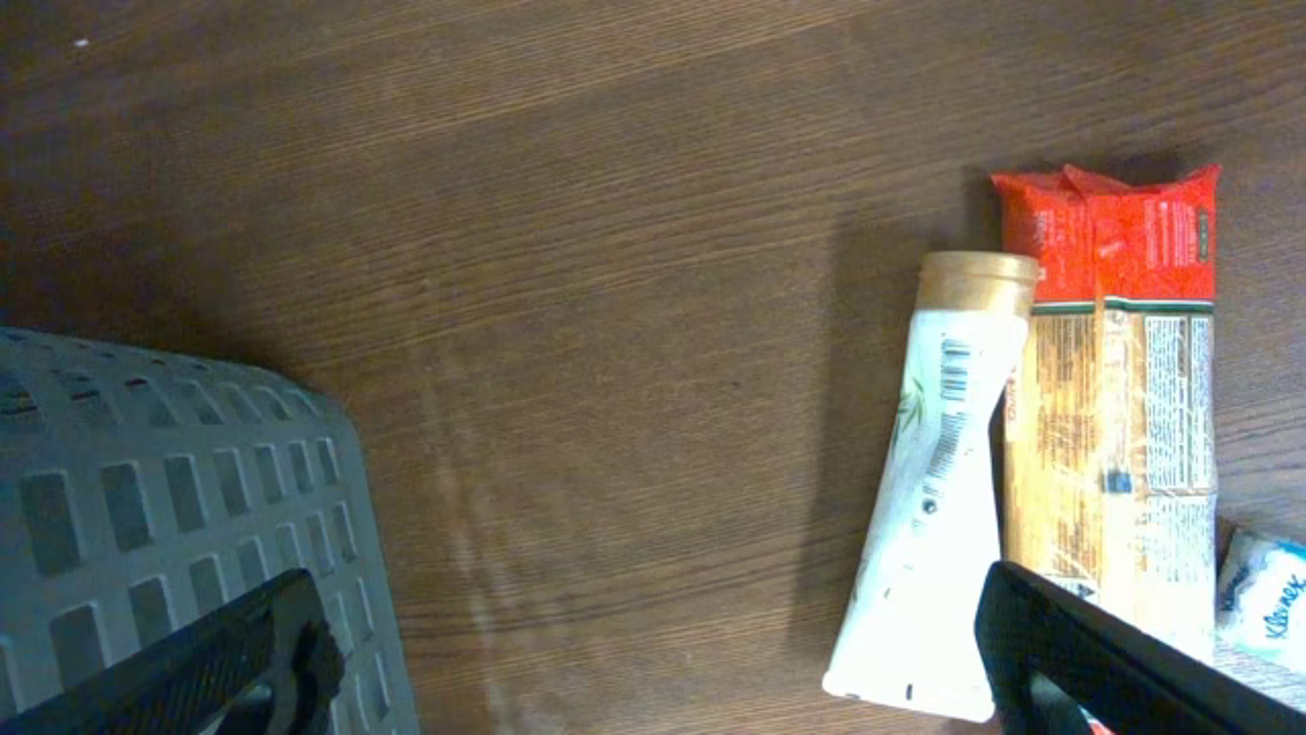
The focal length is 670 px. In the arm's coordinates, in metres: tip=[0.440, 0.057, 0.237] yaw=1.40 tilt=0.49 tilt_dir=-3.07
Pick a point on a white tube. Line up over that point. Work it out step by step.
White tube: pixel (905, 662)
Spot straight below the gripper: (715, 446)
Offset right in the picture ≈ 0.091 m
Offset up in the picture ≈ -0.097 m
Picture right, in the arm's axes = (cos(yaw), sin(yaw)) = (cos(1.40), sin(1.40)) = (0.170, 0.985)
Picture up, in the arm's axes = (-sin(yaw), cos(yaw)) = (-0.985, 0.170)
Move = offset right · picture right + offset up · picture up = 0.091 · (0.170, 0.985) + (-0.097) · (-0.985, 0.170) = (0.111, 0.073) m
Goal = tip + move = (0.440, 0.057) + (0.111, 0.073) = (0.551, 0.130) m
Distance to move = √(0.111² + 0.073²) = 0.133 m
Lined up before moving (within 0.02 m)? 0.133 ≥ 0.02, so no
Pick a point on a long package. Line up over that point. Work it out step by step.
Long package: pixel (1109, 503)
Spot straight below the gripper: (715, 446)
Offset right in the picture ≈ 0.174 m
Offset up in the picture ≈ -0.018 m
Picture right, in the arm's axes = (cos(yaw), sin(yaw)) = (cos(1.40), sin(1.40)) = (0.170, 0.985)
Picture up, in the arm's axes = (-sin(yaw), cos(yaw)) = (-0.985, 0.170)
Move = offset right · picture right + offset up · picture up = 0.174 · (0.170, 0.985) + (-0.018) · (-0.985, 0.170) = (0.047, 0.168) m
Goal = tip + move = (0.440, 0.057) + (0.047, 0.168) = (0.487, 0.225) m
Distance to move = √(0.047² + 0.168²) = 0.174 m
Lined up before moving (within 0.02 m)? 0.174 ≥ 0.02, so no
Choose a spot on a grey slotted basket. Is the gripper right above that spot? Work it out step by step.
Grey slotted basket: pixel (184, 480)
Spot straight below the gripper: (715, 446)
Offset right in the picture ≈ -0.171 m
Offset up in the picture ≈ -0.002 m
Picture right, in the arm's axes = (cos(yaw), sin(yaw)) = (cos(1.40), sin(1.40)) = (0.170, 0.985)
Picture up, in the arm's axes = (-sin(yaw), cos(yaw)) = (-0.985, 0.170)
Move = offset right · picture right + offset up · picture up = -0.171 · (0.170, 0.985) + (-0.002) · (-0.985, 0.170) = (-0.027, -0.169) m
Goal = tip + move = (0.440, 0.057) + (-0.027, -0.169) = (0.413, -0.112) m
Distance to move = √((-0.027)² + (-0.169)²) = 0.171 m
Lined up (within 0.02 m)? 0.171 ≥ 0.02, so no
